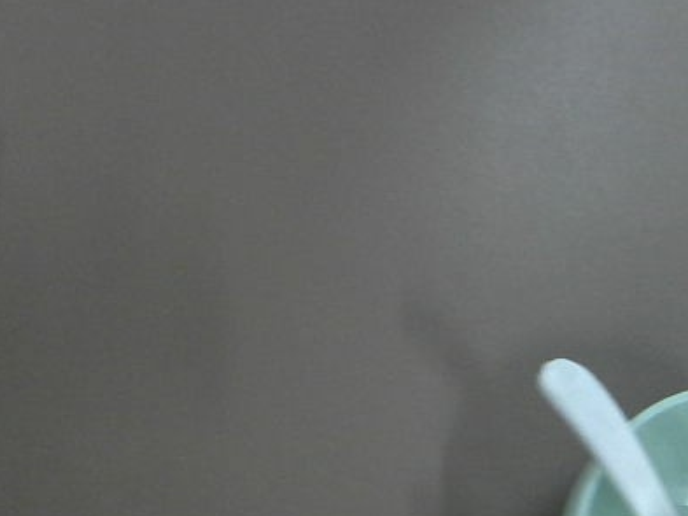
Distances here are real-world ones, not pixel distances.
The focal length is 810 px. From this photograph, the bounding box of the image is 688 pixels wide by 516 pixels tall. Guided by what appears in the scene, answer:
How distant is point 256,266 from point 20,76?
0.126 meters

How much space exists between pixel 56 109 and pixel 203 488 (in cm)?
16.4

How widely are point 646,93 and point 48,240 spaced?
0.270 metres

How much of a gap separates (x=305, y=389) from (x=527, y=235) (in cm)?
11.6

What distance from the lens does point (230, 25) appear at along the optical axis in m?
0.359

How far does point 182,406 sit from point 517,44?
21.9cm

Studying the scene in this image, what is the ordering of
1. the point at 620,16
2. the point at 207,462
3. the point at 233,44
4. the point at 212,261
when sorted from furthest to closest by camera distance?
1. the point at 620,16
2. the point at 233,44
3. the point at 212,261
4. the point at 207,462

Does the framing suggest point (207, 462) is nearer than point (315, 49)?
Yes

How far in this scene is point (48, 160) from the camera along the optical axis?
332 mm

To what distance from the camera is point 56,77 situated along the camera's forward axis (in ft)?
1.125

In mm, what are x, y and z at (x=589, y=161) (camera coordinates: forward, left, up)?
(361, -110, 43)

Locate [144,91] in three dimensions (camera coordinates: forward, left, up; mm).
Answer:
(346, 84, 70)

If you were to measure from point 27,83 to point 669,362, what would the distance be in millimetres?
291

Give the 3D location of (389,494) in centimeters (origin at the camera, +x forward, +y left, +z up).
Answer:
(31.4, -1.8, -9.1)

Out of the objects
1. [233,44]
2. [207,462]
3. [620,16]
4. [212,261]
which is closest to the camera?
[207,462]

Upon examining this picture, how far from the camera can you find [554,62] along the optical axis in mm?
373

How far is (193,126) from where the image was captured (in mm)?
345

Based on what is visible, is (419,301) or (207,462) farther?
(419,301)

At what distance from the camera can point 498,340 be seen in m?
0.335

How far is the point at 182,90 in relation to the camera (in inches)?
13.72

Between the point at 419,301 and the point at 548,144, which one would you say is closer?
the point at 419,301

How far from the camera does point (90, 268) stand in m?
0.319

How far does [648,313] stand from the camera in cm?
34.4
